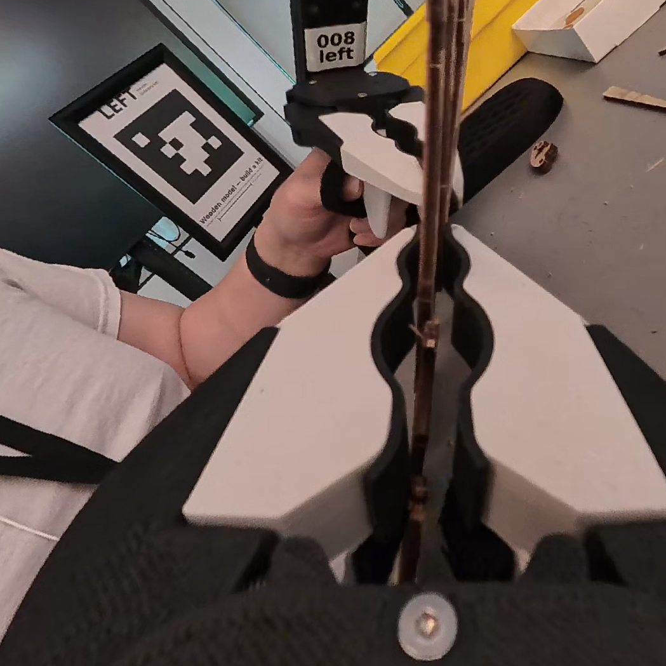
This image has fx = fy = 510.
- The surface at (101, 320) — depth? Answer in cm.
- About 46.9cm
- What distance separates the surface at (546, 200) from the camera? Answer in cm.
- About 26.7cm
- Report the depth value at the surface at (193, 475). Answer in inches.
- About 3.0in
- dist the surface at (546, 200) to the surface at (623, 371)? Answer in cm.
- About 21.8cm
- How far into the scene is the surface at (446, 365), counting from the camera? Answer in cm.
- About 24.6cm
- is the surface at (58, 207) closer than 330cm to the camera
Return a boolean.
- True
